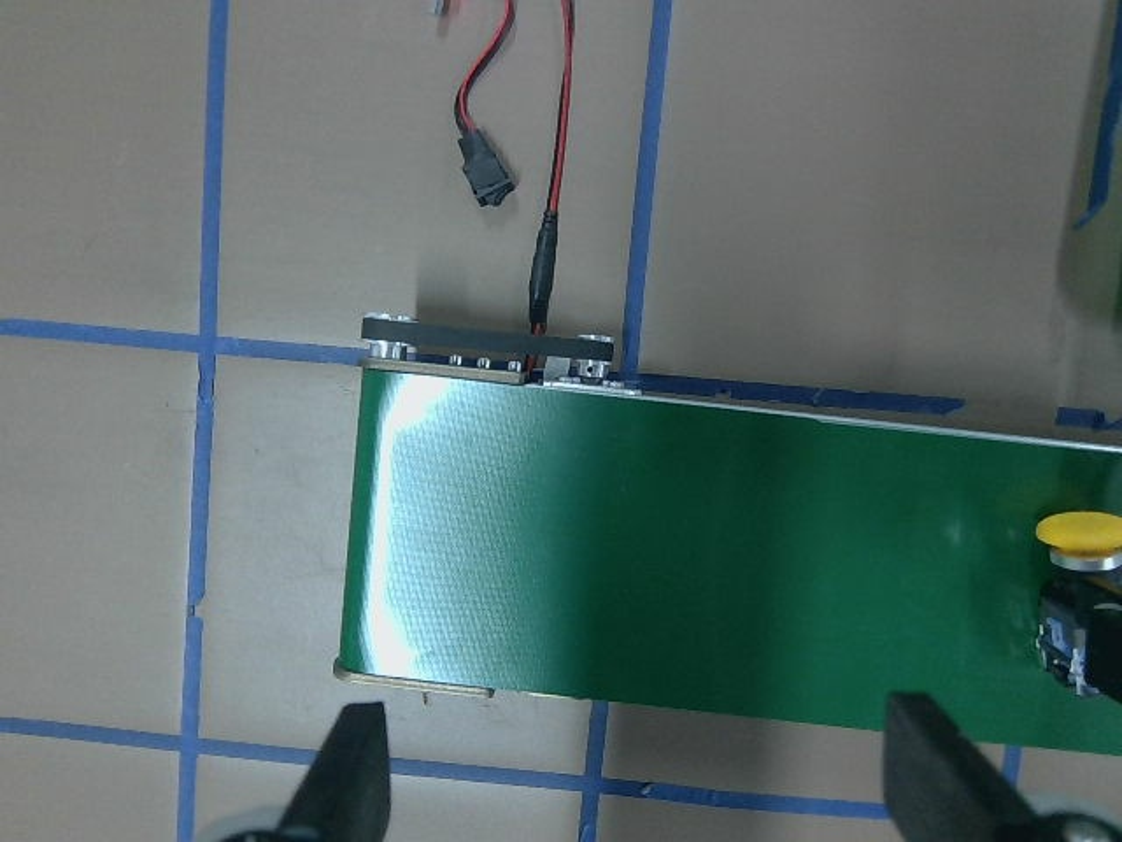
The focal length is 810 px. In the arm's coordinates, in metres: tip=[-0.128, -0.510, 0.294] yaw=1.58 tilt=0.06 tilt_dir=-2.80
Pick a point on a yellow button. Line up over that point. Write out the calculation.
Yellow button: pixel (1077, 534)
Going straight down, the gripper lands at: (605, 518)
Offset right in the picture ≈ 0.214 m
Offset up in the picture ≈ -0.009 m
Picture right, in the arm's axes = (cos(yaw), sin(yaw)) = (cos(1.58), sin(1.58)) = (-0.009, 1.000)
Picture up, in the arm's axes = (-sin(yaw), cos(yaw)) = (-1.000, -0.009)
Move = offset right × picture right + offset up × picture up = 0.214 × (-0.009, 1.000) + (-0.009) × (-1.000, -0.009) = (0.007, 0.214) m
New position = tip + move = (-0.128, -0.510) + (0.007, 0.214) = (-0.121, -0.296) m
Distance to move = √(0.007² + 0.214²) = 0.214 m
Lined up already (within 0.02 m)? 0.214 ≥ 0.02, so no
